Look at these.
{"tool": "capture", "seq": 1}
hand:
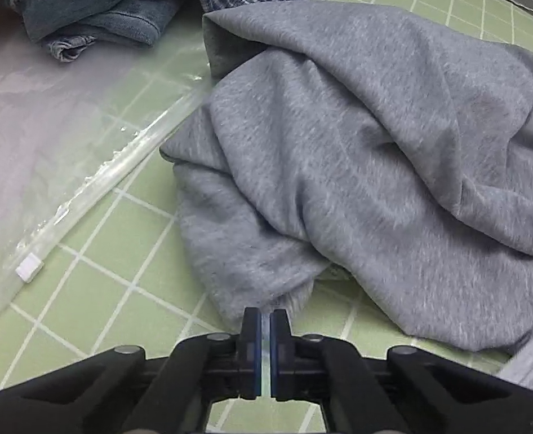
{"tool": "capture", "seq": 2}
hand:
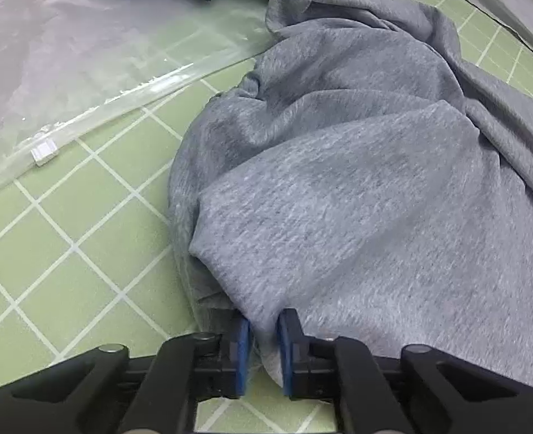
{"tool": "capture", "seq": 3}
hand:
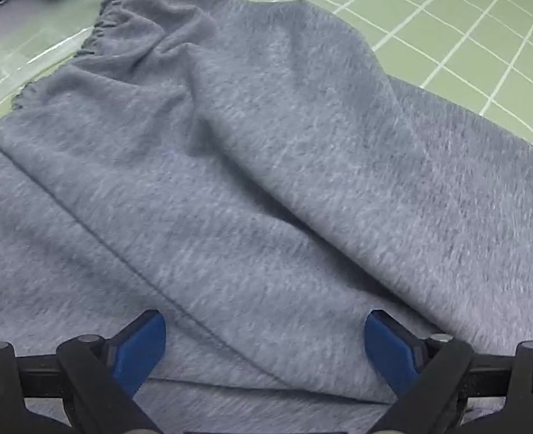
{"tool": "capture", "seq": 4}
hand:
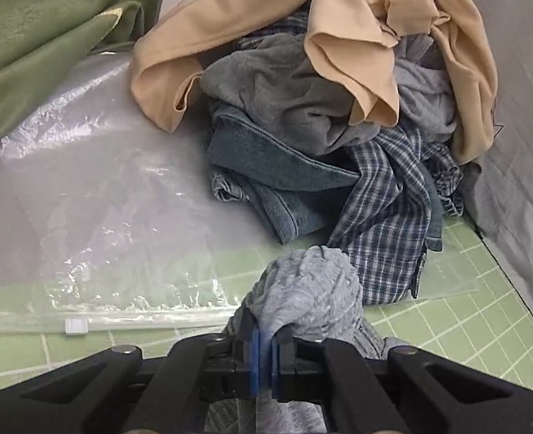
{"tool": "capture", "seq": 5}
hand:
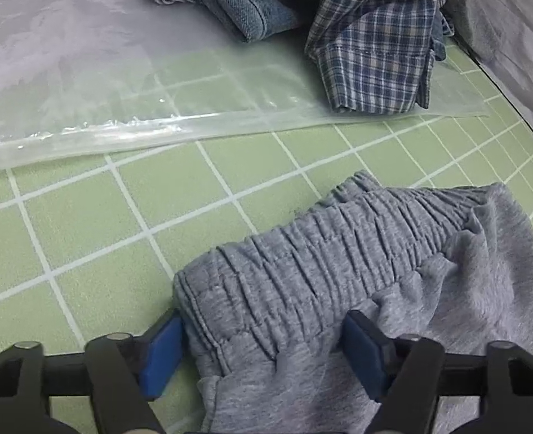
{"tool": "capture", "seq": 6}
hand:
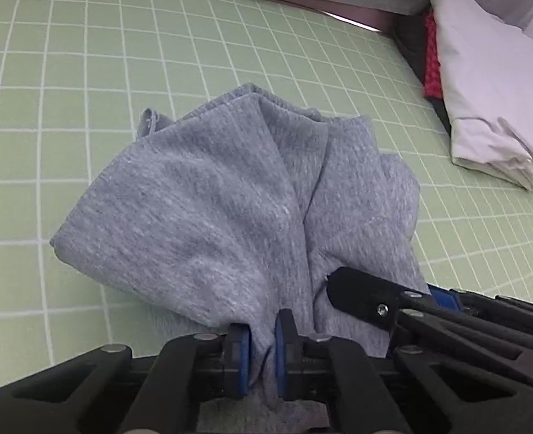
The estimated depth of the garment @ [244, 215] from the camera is 0.160 m.
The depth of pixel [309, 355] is 0.102 m.
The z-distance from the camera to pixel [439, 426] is 0.064 m.
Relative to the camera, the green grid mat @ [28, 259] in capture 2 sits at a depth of 0.203 m.
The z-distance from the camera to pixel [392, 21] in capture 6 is 0.653 m.
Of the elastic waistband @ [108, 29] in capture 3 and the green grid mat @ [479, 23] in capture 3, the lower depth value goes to the elastic waistband.
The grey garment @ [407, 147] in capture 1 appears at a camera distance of 0.216 m.
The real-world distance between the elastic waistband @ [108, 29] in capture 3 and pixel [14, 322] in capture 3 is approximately 0.155 m.
